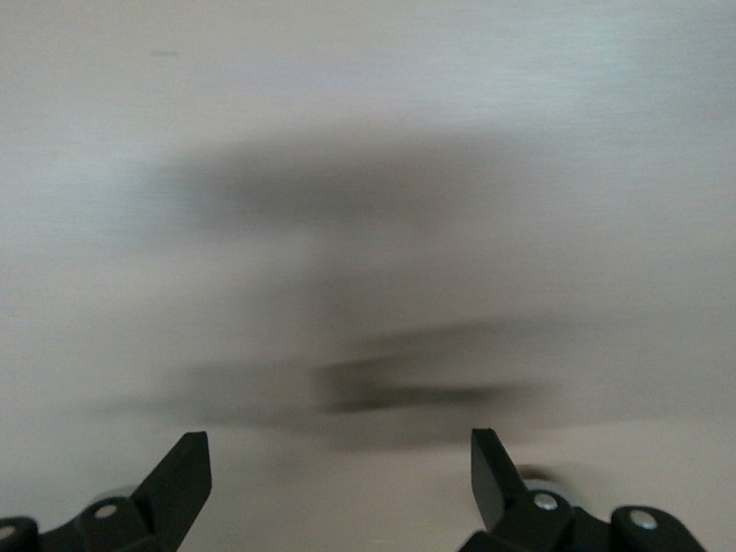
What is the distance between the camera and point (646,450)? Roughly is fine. 165 millimetres
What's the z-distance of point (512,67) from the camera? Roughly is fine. 133 millimetres
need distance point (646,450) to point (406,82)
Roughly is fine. 158 millimetres
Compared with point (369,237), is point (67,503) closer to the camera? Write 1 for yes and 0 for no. 0
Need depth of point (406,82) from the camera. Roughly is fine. 139 millimetres
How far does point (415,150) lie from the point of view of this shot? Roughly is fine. 144 millimetres
